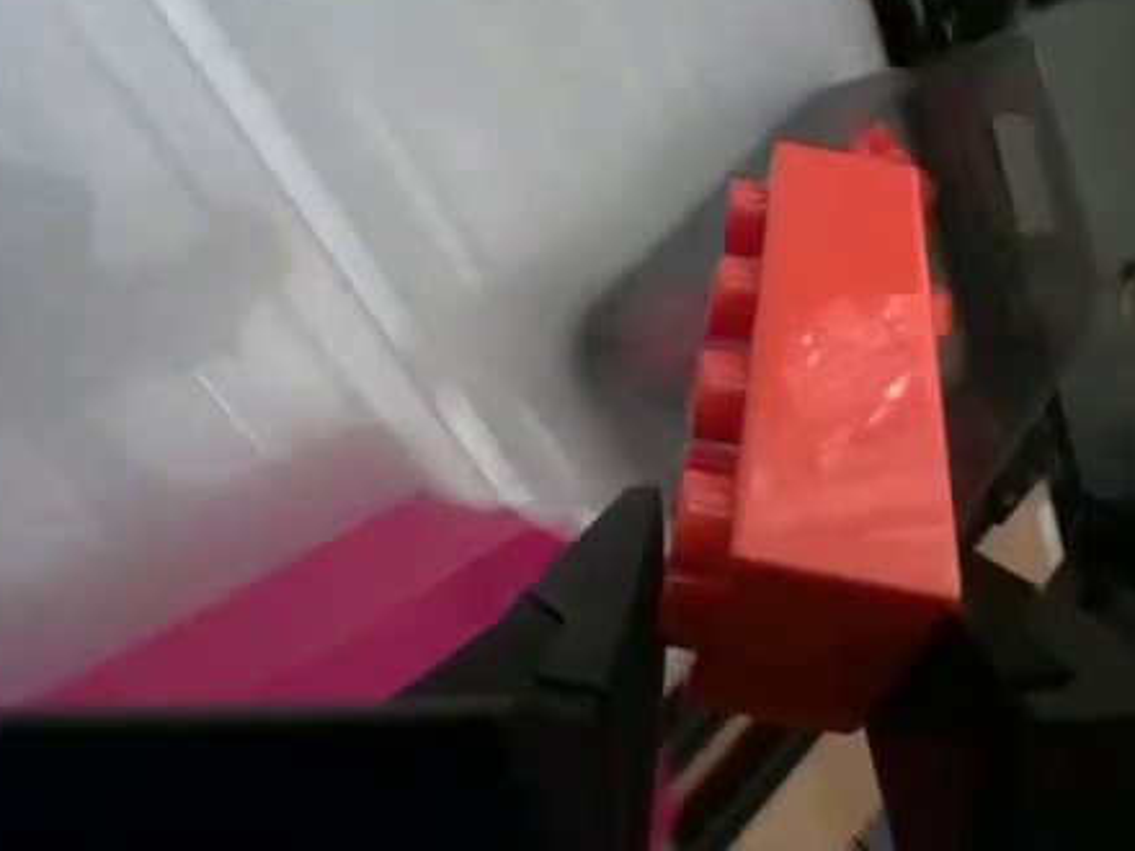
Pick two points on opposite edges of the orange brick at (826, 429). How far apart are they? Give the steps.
Actual size ≈ 2.4 cm
Edges: (694, 411), (947, 446)
Apparent size = √((947 − 694)² + (446 − 411)²) = 255 px
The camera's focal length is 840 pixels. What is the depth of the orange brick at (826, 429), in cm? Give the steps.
Distance = focal length × actual size ÷ apparent size = 840 × 2.4 ÷ 255 = 7.9 cm
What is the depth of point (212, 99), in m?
0.216
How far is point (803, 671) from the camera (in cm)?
7.9
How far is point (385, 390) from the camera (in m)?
0.255
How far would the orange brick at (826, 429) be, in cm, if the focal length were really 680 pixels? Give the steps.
Distance = focal length × actual size ÷ apparent size = 680 × 2.4 ÷ 255 = 6.4 cm
